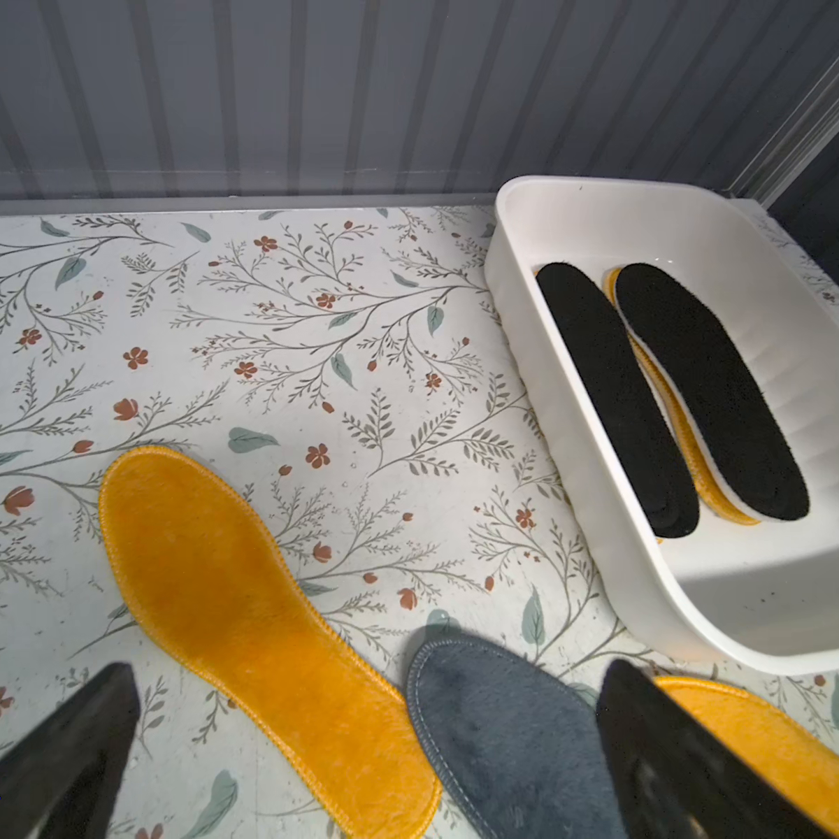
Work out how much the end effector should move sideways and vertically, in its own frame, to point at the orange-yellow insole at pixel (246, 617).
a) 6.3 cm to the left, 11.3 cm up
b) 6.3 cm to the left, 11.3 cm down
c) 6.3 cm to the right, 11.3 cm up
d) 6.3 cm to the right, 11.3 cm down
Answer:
b
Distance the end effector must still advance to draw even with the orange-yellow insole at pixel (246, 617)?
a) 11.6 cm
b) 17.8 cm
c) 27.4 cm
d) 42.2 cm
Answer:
a
